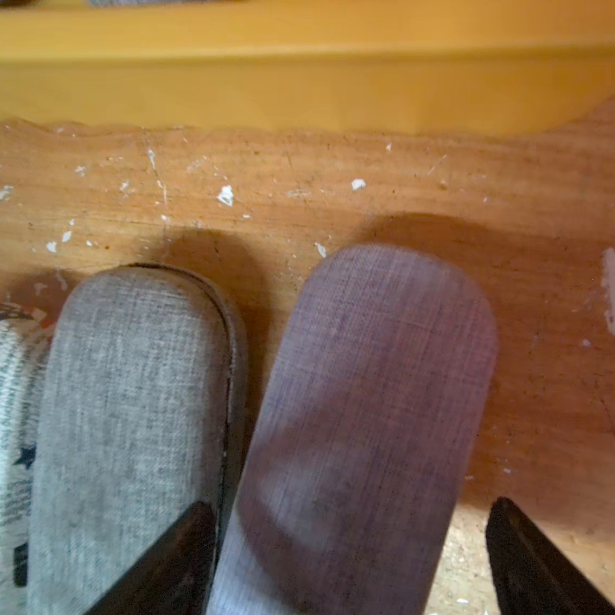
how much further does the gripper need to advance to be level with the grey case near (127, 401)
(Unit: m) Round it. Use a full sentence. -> To be level with the grey case near (127, 401), the gripper must still advance 0.02 m.
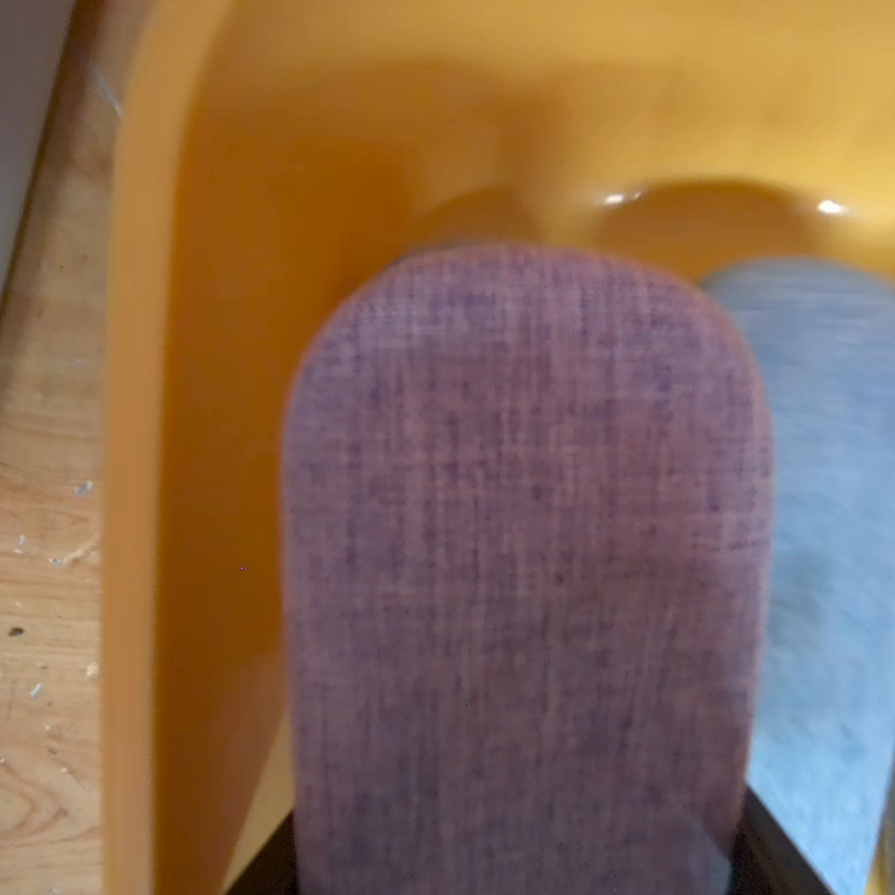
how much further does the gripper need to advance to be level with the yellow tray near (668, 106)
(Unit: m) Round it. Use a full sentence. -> To be level with the yellow tray near (668, 106), the gripper must still advance 0.07 m.
